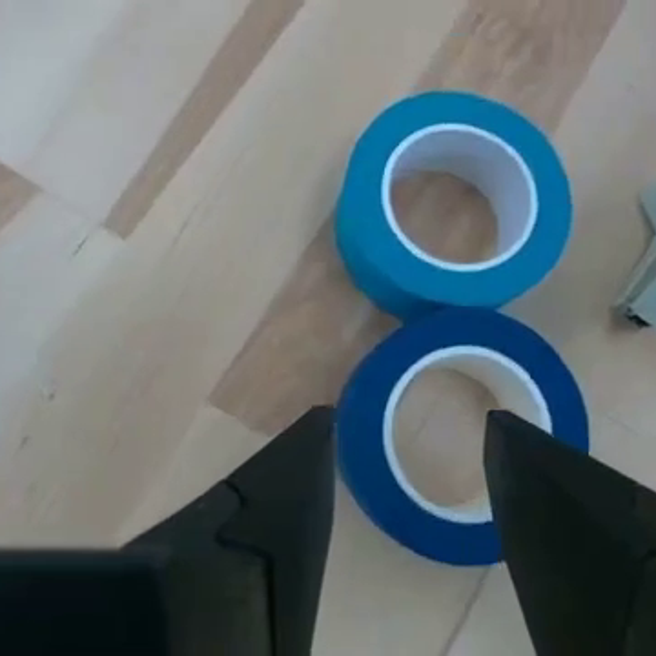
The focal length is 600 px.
I'm aiming for the tape at (463, 432): left or right from here? Tell me briefly.
Hmm, right.
What's the remaining forward stroke to the tape at (463, 432) in millimeters? Answer in a sentence.
I'd say 53 mm.
Would the jaws have to travel up or down in the wrist-cam image to be aimed directly at the tape at (463, 432)? Answer in a sentence.
Go down to aim at the tape at (463, 432).
